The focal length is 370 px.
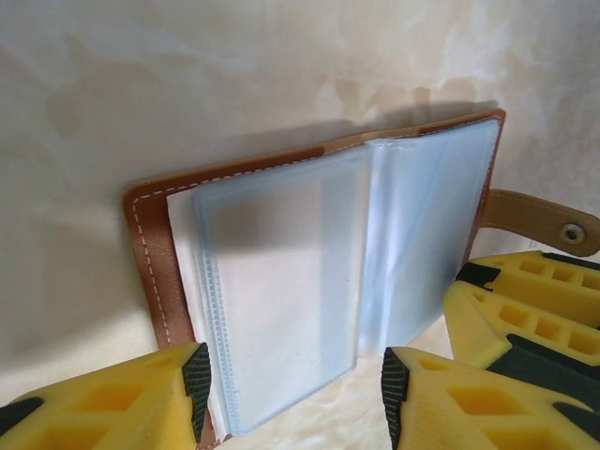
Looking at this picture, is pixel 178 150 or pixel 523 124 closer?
pixel 178 150

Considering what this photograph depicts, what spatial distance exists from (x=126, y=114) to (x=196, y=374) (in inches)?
2.39

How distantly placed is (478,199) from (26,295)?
16.9 centimetres

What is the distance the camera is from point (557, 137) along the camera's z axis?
8.26 inches

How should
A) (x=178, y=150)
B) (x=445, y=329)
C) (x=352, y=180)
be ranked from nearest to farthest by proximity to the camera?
(x=178, y=150)
(x=352, y=180)
(x=445, y=329)

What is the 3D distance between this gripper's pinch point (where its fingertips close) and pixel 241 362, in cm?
3.1

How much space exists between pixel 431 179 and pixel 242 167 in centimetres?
7.5

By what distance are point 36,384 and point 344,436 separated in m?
0.163

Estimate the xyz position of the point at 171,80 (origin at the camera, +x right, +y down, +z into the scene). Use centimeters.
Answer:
(-2.8, -3.4, 8.4)

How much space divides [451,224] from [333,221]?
0.227ft

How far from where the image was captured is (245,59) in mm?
92

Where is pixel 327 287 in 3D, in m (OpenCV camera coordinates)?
(0.012, 0.020, 0.128)

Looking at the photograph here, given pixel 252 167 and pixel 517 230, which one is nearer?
pixel 252 167

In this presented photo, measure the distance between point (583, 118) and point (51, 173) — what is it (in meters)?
0.273

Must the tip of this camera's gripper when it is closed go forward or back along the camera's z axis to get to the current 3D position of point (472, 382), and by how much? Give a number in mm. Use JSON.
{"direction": "back", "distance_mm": 23}

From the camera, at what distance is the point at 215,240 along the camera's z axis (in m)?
0.098

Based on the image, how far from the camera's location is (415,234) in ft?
0.474

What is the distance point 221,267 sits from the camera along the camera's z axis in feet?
0.335

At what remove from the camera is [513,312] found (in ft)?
0.489

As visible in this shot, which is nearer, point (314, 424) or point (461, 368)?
point (461, 368)

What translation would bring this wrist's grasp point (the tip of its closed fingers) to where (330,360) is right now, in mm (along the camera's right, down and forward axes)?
(14, 18, 50)

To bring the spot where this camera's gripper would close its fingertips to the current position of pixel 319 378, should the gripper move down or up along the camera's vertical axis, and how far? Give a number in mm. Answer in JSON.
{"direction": "down", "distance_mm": 25}

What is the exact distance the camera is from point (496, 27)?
142 millimetres

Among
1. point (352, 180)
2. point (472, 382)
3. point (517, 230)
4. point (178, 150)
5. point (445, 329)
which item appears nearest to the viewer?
point (472, 382)

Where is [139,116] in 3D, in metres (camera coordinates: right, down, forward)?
(-0.035, -0.025, 0.084)

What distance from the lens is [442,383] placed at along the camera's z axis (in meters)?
0.070

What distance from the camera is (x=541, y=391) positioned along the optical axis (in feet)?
0.221
